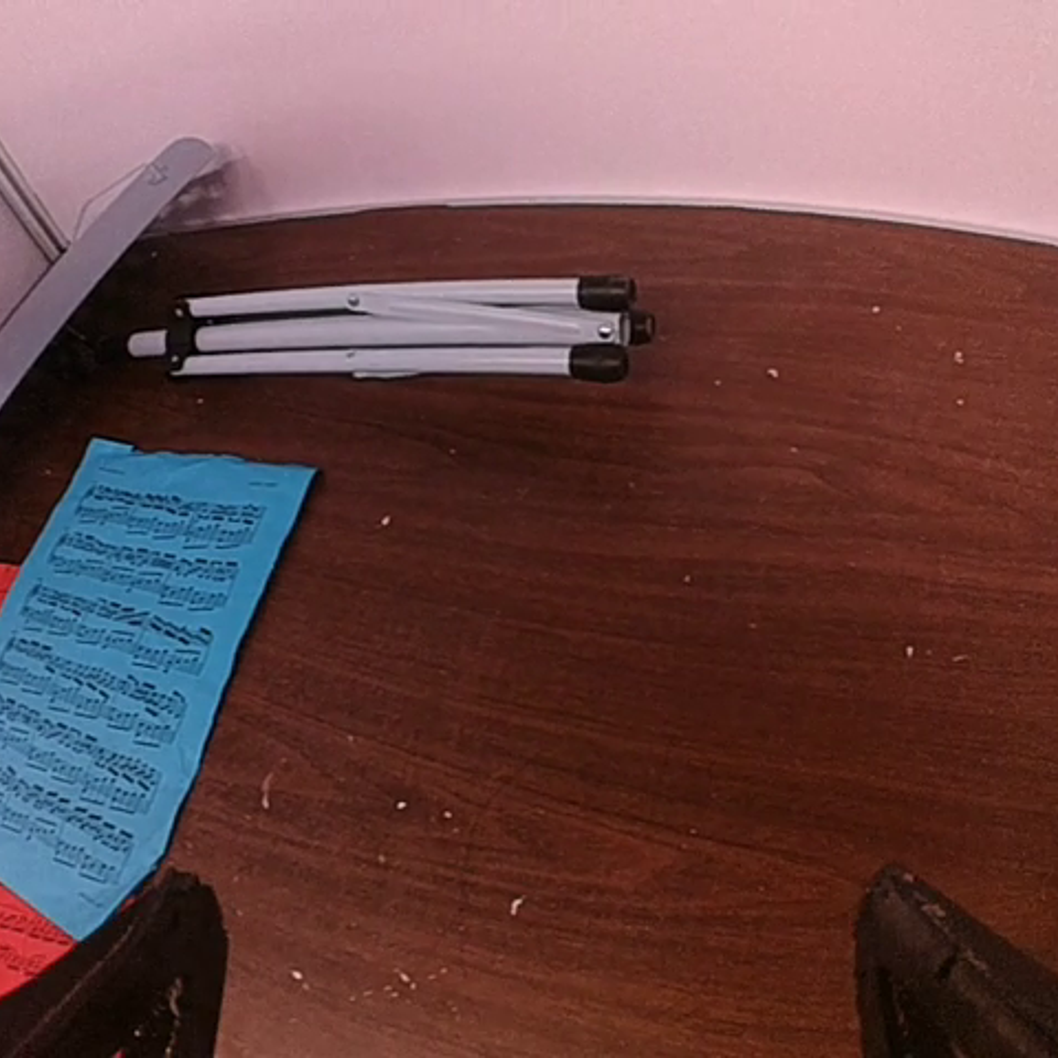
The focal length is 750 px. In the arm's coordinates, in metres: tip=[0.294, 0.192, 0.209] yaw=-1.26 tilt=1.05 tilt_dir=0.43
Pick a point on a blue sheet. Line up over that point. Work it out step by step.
Blue sheet: pixel (65, 770)
Going straight down, the gripper lands at: (647, 963)
Error right in the picture ≈ -0.306 m
Error up in the picture ≈ 0.084 m
Picture right, in the arm's axes = (cos(yaw), sin(yaw)) = (cos(-1.26), sin(-1.26)) = (0.306, -0.952)
Picture up, in the arm's axes = (-sin(yaw), cos(yaw)) = (0.952, 0.306)
Move = error right × picture right + error up × picture up = -0.306 × (0.306, -0.952) + 0.084 × (0.952, 0.306) = (-0.014, 0.317) m
New position = tip + move = (0.294, 0.192) + (-0.014, 0.317) = (0.280, 0.509) m
Distance to move = √((-0.014)² + 0.317²) = 0.317 m
Lined up before moving (within 0.02 m)? 0.317 ≥ 0.02, so no
